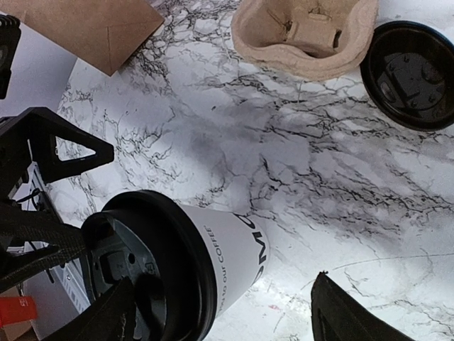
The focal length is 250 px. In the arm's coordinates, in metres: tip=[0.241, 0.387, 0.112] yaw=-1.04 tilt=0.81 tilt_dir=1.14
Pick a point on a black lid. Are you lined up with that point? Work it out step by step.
Black lid: pixel (407, 67)
Spot straight below the gripper: (223, 292)
Gap right in the image ≈ 0.113 m
Gap up in the image ≈ 0.135 m
Image right, in the arm's axes = (cos(yaw), sin(yaw)) = (cos(-1.04), sin(-1.04)) = (0.506, -0.862)
Image up, in the arm's axes = (-sin(yaw), cos(yaw)) = (0.862, 0.506)
Move = gap right × image right + gap up × image up = 0.113 × (0.506, -0.862) + 0.135 × (0.862, 0.506) = (0.174, -0.029) m
Goal = tip + move = (0.241, 0.387) + (0.174, -0.029) = (0.415, 0.358) m
Length of the move = √(0.174² + (-0.029)²) = 0.176 m
Lined up (within 0.02 m)? 0.176 ≥ 0.02, so no
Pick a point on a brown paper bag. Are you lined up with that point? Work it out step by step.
Brown paper bag: pixel (101, 31)
Spot straight below the gripper: (223, 292)
Gap right in the image ≈ -0.199 m
Gap up in the image ≈ 0.264 m
Image right, in the arm's axes = (cos(yaw), sin(yaw)) = (cos(-1.04), sin(-1.04)) = (0.506, -0.862)
Image up, in the arm's axes = (-sin(yaw), cos(yaw)) = (0.862, 0.506)
Move = gap right × image right + gap up × image up = -0.199 × (0.506, -0.862) + 0.264 × (0.862, 0.506) = (0.127, 0.305) m
Goal = tip + move = (0.241, 0.387) + (0.127, 0.305) = (0.368, 0.692) m
Length of the move = √(0.127² + 0.305²) = 0.330 m
Lined up (within 0.02 m)? 0.330 ≥ 0.02, so no
